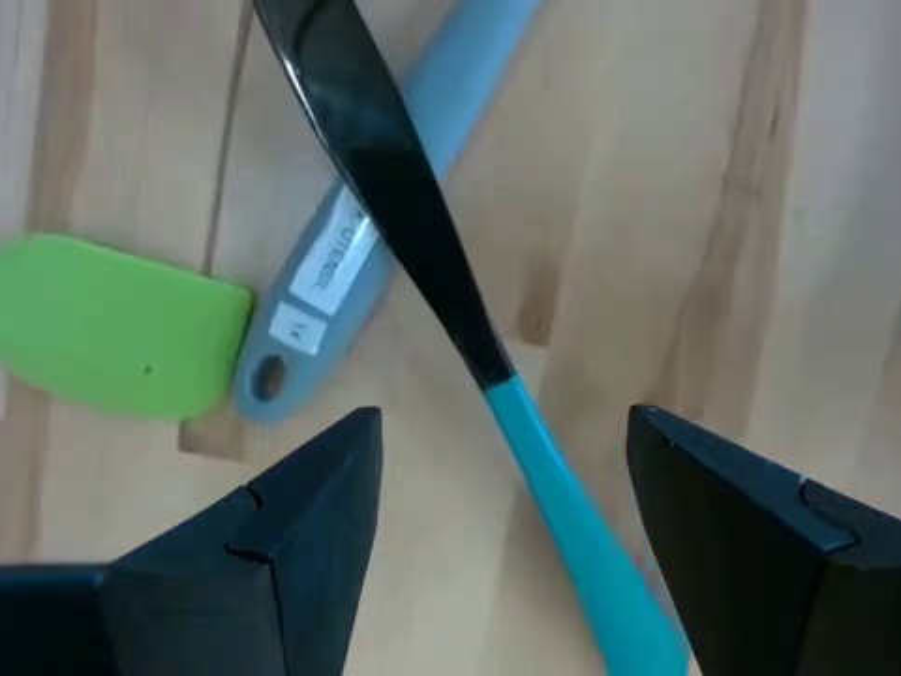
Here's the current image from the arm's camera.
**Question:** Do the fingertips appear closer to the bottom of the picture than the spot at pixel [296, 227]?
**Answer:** Yes.

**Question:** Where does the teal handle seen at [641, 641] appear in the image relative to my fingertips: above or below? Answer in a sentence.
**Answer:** In the image, the teal handle seen at [641, 641] is below the fingertips.

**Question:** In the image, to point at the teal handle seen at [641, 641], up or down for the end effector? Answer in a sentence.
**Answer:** To line up on the teal handle seen at [641, 641], the camera view shows the gripper should go down.

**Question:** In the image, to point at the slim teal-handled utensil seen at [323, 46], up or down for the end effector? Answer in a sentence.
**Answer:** To line up on the slim teal-handled utensil seen at [323, 46], the camera view shows the gripper should go up.

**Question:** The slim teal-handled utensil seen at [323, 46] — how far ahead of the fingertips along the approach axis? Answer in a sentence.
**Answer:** Projected onto the approach axis, the distance from the fingertips to the slim teal-handled utensil seen at [323, 46] comes to 0.047 m.

